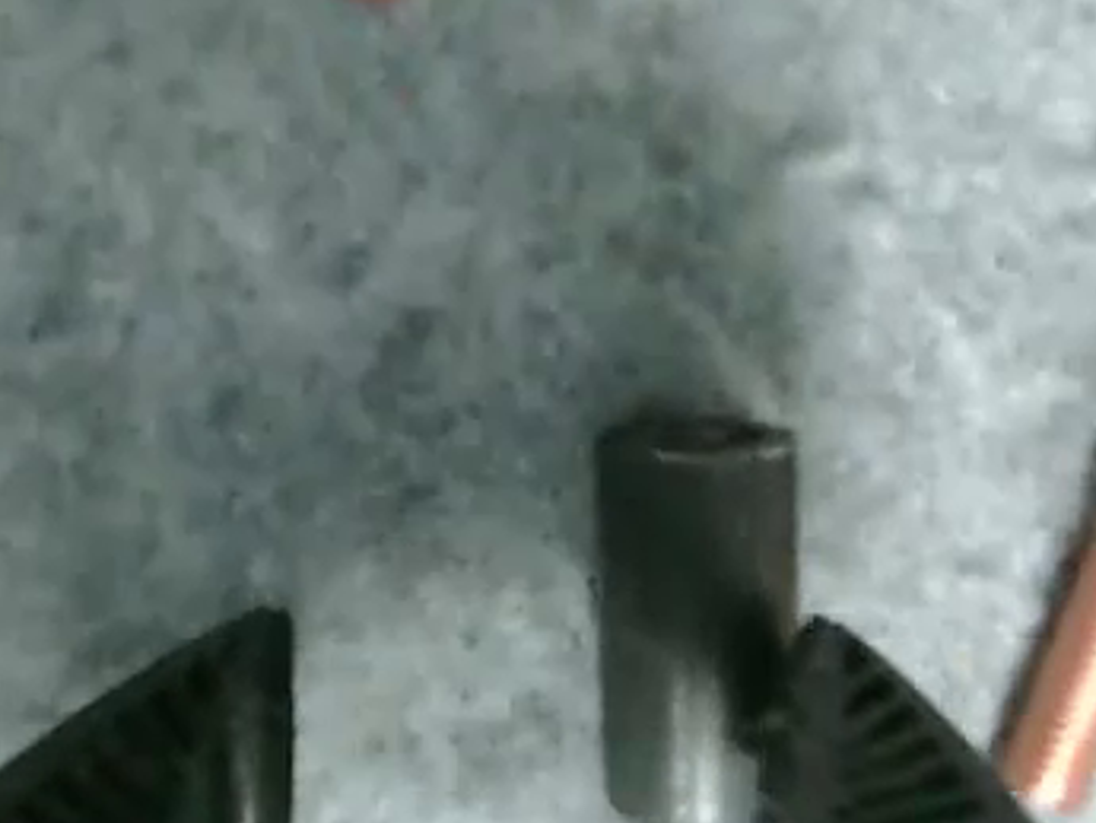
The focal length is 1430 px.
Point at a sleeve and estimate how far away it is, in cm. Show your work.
Location: (697, 602)
Edge pixels: (598, 628), (799, 625)
Apparent size = sqrt((799 - 598)^2 + (628 - 625)^2) = 201 px
Physical size ≈ 1.8 cm
Distance from the camera = focal length * physical size / apparent size = 1430 * 1.8 / 201 = 12.8 cm
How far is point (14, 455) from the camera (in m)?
0.113
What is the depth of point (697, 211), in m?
0.130
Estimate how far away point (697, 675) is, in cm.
12.5
